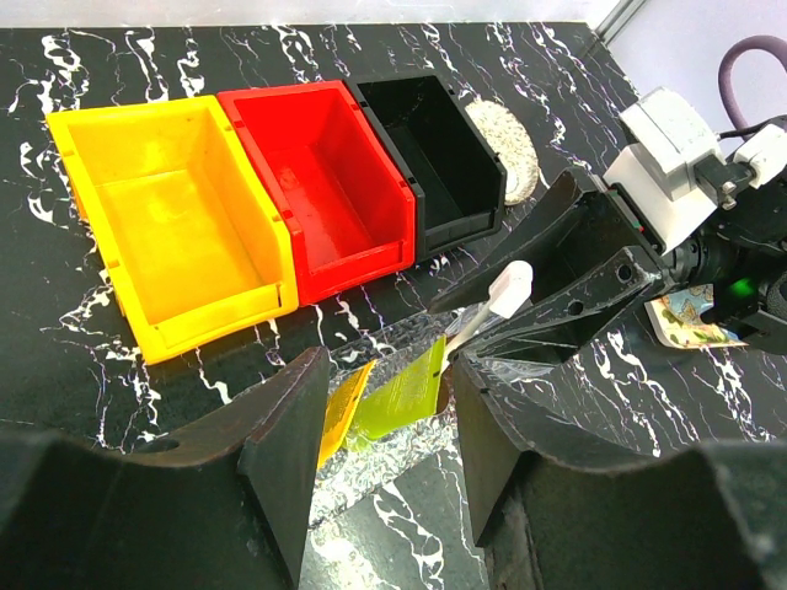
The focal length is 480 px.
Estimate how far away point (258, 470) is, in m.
0.077
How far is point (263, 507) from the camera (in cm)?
8.0
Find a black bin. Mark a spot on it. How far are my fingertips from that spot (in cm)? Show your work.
Where the fingertips would meet: pixel (389, 361), depth ≈ 14.9 cm
Black bin: pixel (444, 156), depth ≈ 53.2 cm
Ahead = object depth - fingertip depth = 53.2 - 14.9 = 38.3 cm
Right of the fingertips ≈ 5.7 cm
Down from the fingertips ≈ -17.8 cm
Distance = √(ahead² + right² + down²) = √(38.3² + 5.7² + (-17.8)²) = 42.6 cm
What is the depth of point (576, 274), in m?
0.293
